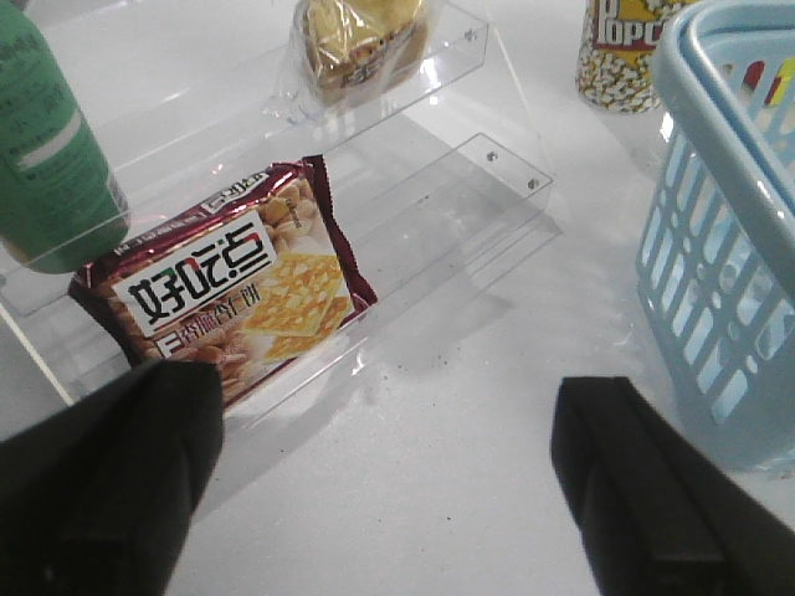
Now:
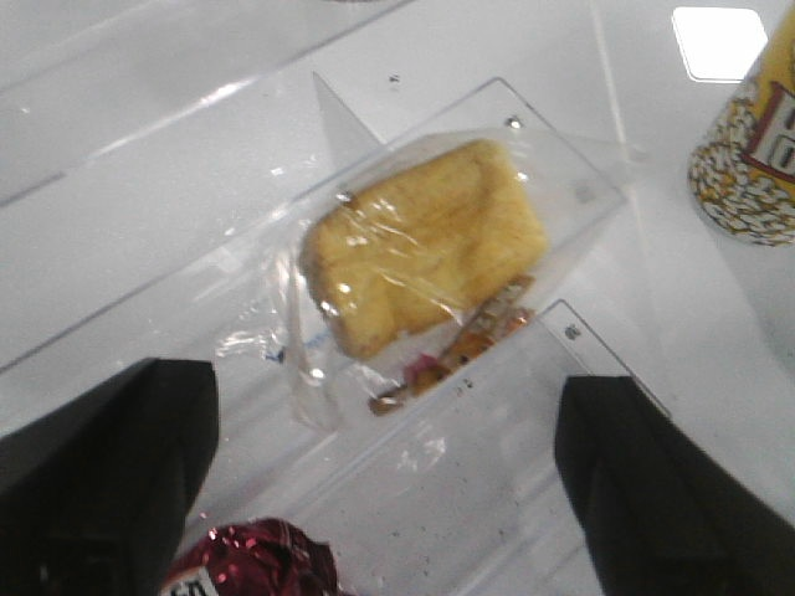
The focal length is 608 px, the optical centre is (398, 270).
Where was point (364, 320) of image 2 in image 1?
[332, 34]
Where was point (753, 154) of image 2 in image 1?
[597, 40]
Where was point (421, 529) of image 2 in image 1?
[398, 271]
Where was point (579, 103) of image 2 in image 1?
[498, 51]
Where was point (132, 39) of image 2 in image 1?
[194, 43]
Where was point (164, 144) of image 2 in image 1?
[218, 94]
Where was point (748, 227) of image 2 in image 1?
[613, 98]
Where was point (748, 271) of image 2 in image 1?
[619, 128]
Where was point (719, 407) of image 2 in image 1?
[600, 200]
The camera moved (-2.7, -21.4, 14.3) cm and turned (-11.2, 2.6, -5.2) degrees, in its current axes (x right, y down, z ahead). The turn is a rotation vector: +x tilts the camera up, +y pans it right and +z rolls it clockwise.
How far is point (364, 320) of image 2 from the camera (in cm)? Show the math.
In image 1: (332, 34)
Lens distortion: small
Corrected for the turn = (332, 34) rotated by (11.2, -2.6, 5.2) degrees = (325, -125)
Shift in y = -125 - 320 = -445 px
Pixels from centre = -125 - 270 = -395 px
Depth = (focal length * move down - pixels from centre * move ahead) / shift = (608 * (-21.4) - (-395) * 14.3) / (-445) = (-13011.2 - (-5648.5)) / (-445) = -7362.7 / (-445) = 16.5 cm
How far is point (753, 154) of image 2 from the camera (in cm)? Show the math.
In image 1: (597, 40)
Lens distortion: small
Corrected for the turn = (597, 40) rotated by (11.2, -2.6, 5.2) degrees = (612, -83)
Shift in y = -83 - 154 = -237 px
Pixels from centre = -83 - 270 = -353 px
Depth = (focal length * move down - pixels from centre * move ahead) / shift = (608 * (-21.4) - (-353) * 14.3) / (-237) = (-13011.2 - (-5047.9)) / (-237) = -7963.3 / (-237) = 33.6 cm
